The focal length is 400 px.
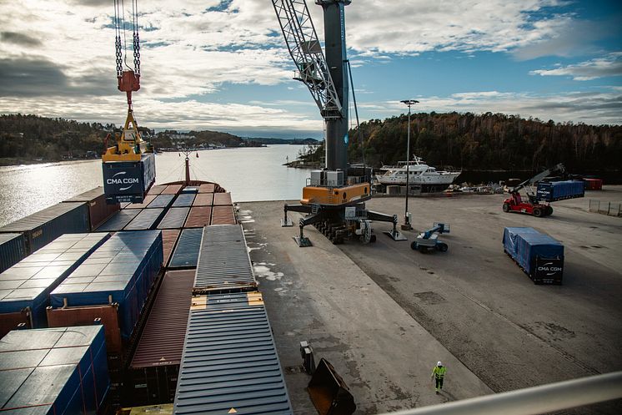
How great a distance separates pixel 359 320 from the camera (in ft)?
55.5

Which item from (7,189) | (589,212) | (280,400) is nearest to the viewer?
(280,400)

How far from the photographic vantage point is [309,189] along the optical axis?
31141mm

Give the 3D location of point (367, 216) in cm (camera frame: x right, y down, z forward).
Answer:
(440, 72, 3155)

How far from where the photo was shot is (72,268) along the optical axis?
14000mm

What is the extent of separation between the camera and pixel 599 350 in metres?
14.5

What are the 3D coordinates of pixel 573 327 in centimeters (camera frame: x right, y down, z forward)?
(1051, 481, 1619)

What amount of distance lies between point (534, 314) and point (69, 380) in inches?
681

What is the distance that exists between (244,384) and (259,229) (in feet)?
85.3

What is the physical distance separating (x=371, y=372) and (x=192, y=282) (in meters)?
7.73

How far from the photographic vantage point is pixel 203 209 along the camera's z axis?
3047cm

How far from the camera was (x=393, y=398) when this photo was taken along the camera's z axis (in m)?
11.8

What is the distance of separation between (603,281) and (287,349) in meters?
17.5

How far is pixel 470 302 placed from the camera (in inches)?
733

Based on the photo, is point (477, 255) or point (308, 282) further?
point (477, 255)

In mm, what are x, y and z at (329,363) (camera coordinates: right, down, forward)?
(590, 4900, 12688)

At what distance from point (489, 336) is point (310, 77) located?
903 inches

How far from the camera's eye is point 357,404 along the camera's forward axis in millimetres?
11578

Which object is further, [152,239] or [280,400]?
[152,239]

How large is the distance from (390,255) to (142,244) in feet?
51.8

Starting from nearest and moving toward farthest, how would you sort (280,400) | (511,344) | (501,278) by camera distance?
(280,400), (511,344), (501,278)

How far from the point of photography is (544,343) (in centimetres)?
1492

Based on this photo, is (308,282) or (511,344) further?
(308,282)
